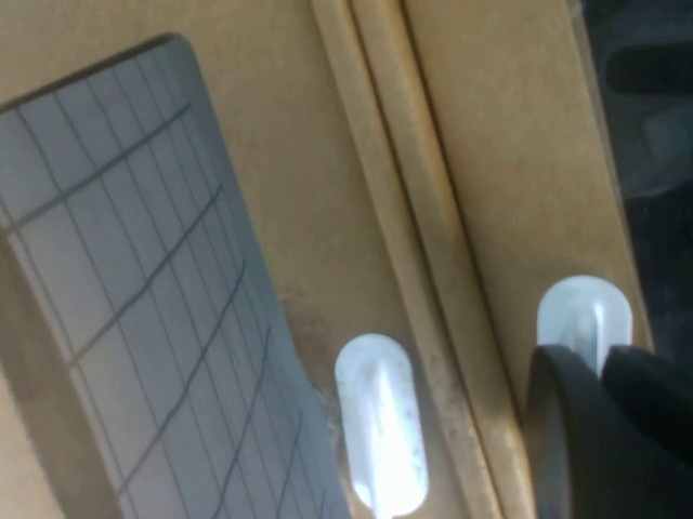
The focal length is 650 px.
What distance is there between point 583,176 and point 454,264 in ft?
0.094

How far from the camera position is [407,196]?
129 mm

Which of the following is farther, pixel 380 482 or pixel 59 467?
pixel 59 467

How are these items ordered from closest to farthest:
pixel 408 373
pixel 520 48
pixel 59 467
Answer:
pixel 520 48 → pixel 408 373 → pixel 59 467

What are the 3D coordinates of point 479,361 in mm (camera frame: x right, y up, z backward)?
(29, -19, -134)

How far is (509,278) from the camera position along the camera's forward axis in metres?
0.130

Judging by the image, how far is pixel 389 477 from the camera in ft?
0.455

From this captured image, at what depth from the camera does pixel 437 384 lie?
0.447 feet

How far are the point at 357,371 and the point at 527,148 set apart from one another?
0.184ft

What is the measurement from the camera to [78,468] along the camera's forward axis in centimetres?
16.8

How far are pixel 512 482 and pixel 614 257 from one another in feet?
0.172

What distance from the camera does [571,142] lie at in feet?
0.392

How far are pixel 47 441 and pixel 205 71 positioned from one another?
102 mm

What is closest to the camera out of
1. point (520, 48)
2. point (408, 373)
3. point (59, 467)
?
point (520, 48)

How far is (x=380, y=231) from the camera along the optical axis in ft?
0.433

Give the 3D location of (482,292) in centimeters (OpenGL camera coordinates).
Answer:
(2.9, -0.5, -13.2)

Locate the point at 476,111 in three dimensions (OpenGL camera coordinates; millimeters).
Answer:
(26, 29, -123)

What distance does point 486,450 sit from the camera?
0.139 metres

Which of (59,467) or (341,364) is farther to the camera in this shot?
(59,467)

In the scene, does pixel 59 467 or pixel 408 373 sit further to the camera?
pixel 59 467

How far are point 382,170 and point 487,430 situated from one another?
2.32 inches

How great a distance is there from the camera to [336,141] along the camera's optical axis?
0.130 meters
